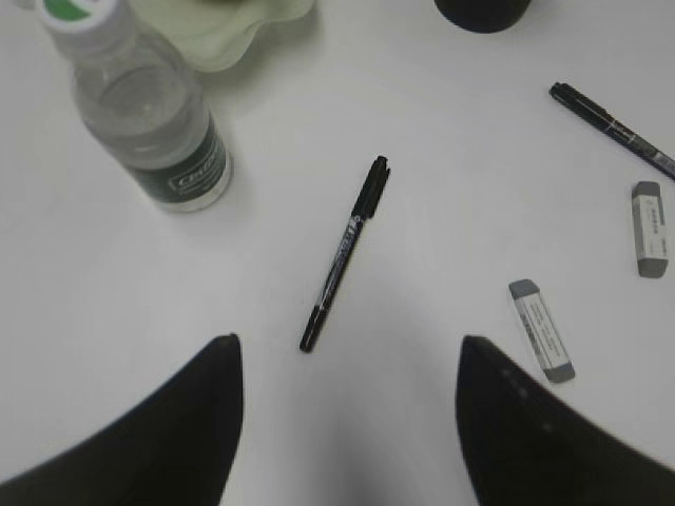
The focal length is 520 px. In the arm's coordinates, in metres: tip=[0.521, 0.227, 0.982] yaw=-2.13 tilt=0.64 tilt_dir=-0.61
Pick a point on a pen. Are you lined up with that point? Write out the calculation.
Pen: at (346, 253)
Where the gripper would land, going straight down: (330, 383)
Gap right in the image: about 0.009 m
Gap up in the image: about 0.081 m
Image right, in the arm's axes = (cos(yaw), sin(yaw)) = (cos(-2.13), sin(-2.13)) = (-0.531, -0.848)
Image up, in the arm's axes = (-sin(yaw), cos(yaw)) = (0.848, -0.531)
Move = gap right * image right + gap up * image up = 0.009 * (-0.531, -0.848) + 0.081 * (0.848, -0.531) = (0.064, -0.051) m
Target = tip + move = (0.521, 0.227) + (0.064, -0.051) = (0.585, 0.176) m
Length of the move = sqrt(0.064^2 + (-0.051)^2) = 0.082 m
Lined up (within 0.02 m)? 0.082 >= 0.02, so no
